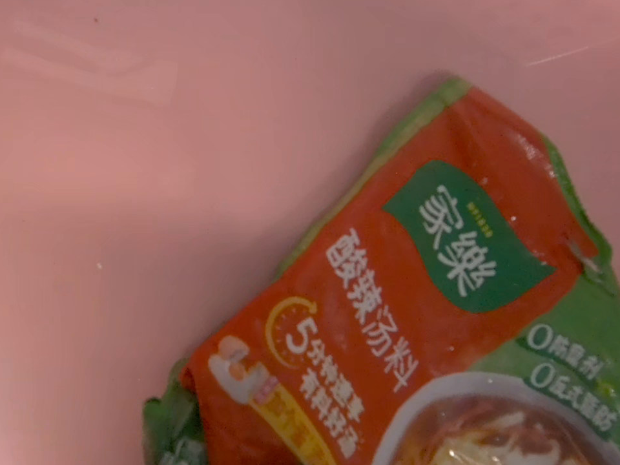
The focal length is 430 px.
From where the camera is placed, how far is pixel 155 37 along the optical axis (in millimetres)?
100

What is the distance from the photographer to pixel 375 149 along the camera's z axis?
0.124 meters

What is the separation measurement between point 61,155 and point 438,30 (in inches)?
4.18

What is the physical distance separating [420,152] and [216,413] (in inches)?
3.00

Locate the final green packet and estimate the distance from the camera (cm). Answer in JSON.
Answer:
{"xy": [451, 324], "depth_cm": 11.9}

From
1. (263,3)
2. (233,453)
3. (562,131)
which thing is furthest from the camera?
(562,131)

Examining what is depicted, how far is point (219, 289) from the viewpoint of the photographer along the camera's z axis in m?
0.106

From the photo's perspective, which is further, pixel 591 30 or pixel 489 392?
pixel 591 30

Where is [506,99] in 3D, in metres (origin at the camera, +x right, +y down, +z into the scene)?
(0.054, -0.036, 0.144)

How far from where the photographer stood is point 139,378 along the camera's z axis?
9.7 centimetres

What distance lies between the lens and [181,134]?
0.102 meters

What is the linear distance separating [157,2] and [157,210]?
47mm

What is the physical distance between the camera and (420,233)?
117 mm

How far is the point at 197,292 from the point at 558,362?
0.308 feet

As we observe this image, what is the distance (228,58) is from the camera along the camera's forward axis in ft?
0.353

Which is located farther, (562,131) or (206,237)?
(562,131)

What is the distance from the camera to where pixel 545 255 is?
12.8cm

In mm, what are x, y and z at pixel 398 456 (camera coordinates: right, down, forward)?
(20, 50, 112)
